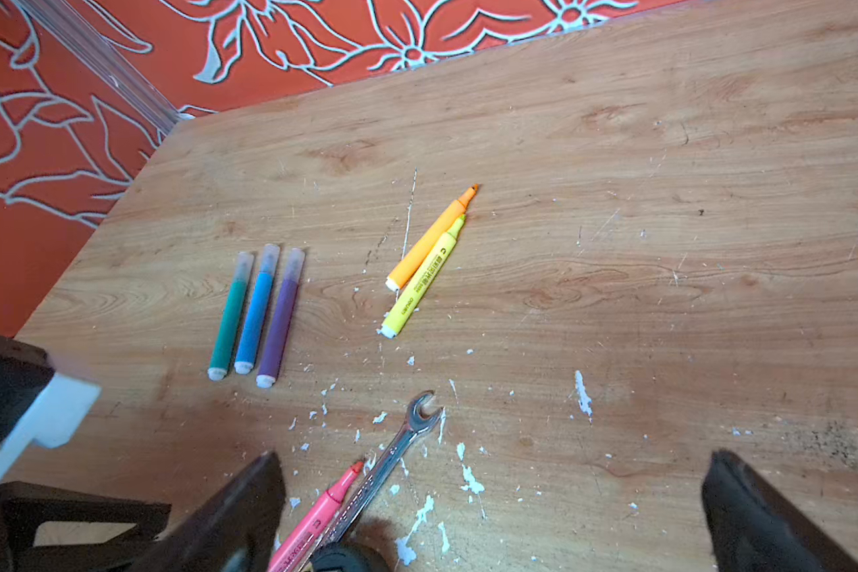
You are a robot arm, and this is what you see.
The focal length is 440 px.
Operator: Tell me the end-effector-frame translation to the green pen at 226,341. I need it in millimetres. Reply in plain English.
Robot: Using the gripper's own axes, the move from the fingertips to the green pen at 226,341 is 254 millimetres to the left, 199 millimetres down and 273 millimetres forward.
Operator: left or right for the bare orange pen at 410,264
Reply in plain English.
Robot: Measured against the claw, the bare orange pen at 410,264 lies left.
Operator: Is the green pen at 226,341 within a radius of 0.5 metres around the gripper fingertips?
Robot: yes
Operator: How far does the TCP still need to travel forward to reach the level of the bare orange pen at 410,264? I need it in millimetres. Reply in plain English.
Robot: Ignoring sideways offset, the bare orange pen at 410,264 is ahead of the fingertips along the tool axis by 282 millimetres.
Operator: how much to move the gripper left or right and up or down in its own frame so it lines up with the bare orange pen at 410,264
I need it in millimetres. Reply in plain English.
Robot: In the gripper's frame, pointing the fingers straight at the bare orange pen at 410,264 calls for a shift of 72 millimetres to the left and 124 millimetres down.
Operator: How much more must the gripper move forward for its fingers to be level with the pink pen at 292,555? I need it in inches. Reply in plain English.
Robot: The fingertips would draw level with the pink pen at 292,555 after a forward move of 4.2 inches.
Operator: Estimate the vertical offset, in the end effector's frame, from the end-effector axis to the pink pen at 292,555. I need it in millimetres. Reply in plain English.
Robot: The TCP, moving up or down in the gripper's frame to center on the pink pen at 292,555, needs to go 226 millimetres down.
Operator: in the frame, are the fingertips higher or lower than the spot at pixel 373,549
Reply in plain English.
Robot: The fingertips are higher in the frame.
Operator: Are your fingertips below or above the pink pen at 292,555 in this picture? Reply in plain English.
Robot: In the picture, the fingertips are above the pink pen at 292,555.
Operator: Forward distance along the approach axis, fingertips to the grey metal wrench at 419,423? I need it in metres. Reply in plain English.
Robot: Along the gripper's pointing direction, the grey metal wrench at 419,423 lies ahead of the fingertips by 0.163 metres.
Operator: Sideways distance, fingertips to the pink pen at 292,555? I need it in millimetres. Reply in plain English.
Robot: Laterally, the pink pen at 292,555 lies away from the gripper tips by 131 millimetres to the left.
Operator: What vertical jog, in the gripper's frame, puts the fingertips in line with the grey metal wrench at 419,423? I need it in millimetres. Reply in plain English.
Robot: The up/down move of the end effector in its own frame that lines it up with the grey metal wrench at 419,423 is 177 millimetres down.
